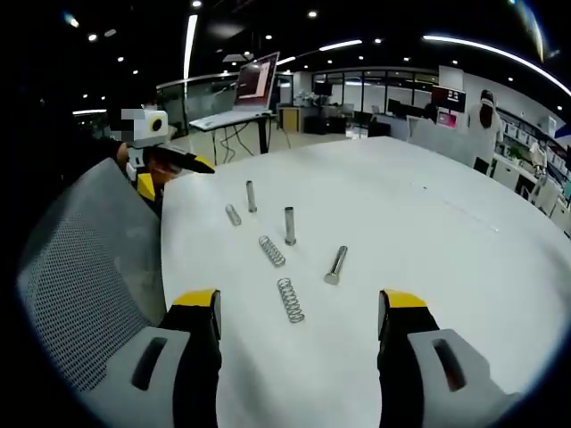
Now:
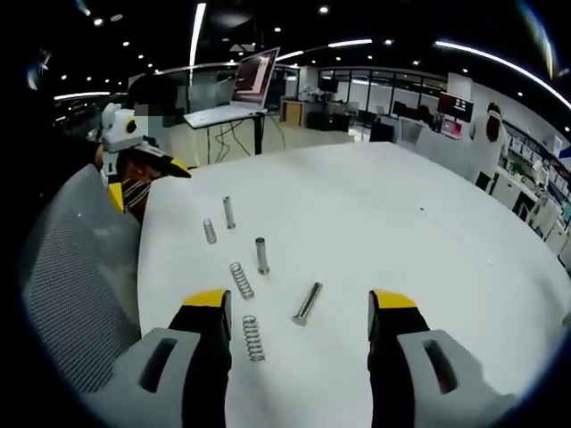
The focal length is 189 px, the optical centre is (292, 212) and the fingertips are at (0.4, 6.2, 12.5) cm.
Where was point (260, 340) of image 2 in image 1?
[297, 300]
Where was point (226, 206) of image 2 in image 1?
[248, 189]
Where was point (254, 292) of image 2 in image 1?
[285, 259]
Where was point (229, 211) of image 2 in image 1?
[252, 195]
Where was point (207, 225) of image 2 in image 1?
[230, 210]
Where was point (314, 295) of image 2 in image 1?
[342, 255]
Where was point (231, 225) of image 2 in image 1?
[253, 209]
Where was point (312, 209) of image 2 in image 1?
[327, 192]
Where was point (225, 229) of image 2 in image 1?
[247, 213]
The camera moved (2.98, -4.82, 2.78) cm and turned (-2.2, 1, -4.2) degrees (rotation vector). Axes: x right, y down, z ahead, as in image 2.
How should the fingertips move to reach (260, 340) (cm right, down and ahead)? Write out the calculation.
Same point in image 1: (297, 300)
Lens distortion: too large to triangulate
Depth by eye ≈ 17.0 cm
Right of the camera ≈ -3.4 cm
Down from the camera ≈ 13.9 cm
From the fingertips = (right, down, depth) - fingertips = (-3.4, 13.9, 17.0) - (0.4, 6.2, 12.5) = (-3.8, 7.7, 4.5) cm
Between the fingers? no
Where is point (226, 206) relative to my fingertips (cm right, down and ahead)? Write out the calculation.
Same point in image 1: (248, 189)
Lens distortion: small
With the camera's turn undone = (248, 189) rotated by (2.2, -1, 4.2) degrees = (246, 178)
Disparity in y = 178 - 206 = -28 px
Pixels from centre = 178 - 212 = -34 px
Depth = (focal length * move down - pixels from centre * move ahead) / disparity = (189 * (-4.82) - (-34) * 2.78) / (-28) = (-910.98 - (-94.52)) / (-28) = -816.46 / (-28) = 29.2 cm
Right of the camera ≈ -10.6 cm
Down from the camera ≈ -1.0 cm
From the fingertips = (right, down, depth) - fingertips = (-10.6, -1.0, 29.2) - (0.4, 6.2, 12.5) = (-11.0, -7.2, 16.7) cm
Between the fingers? no
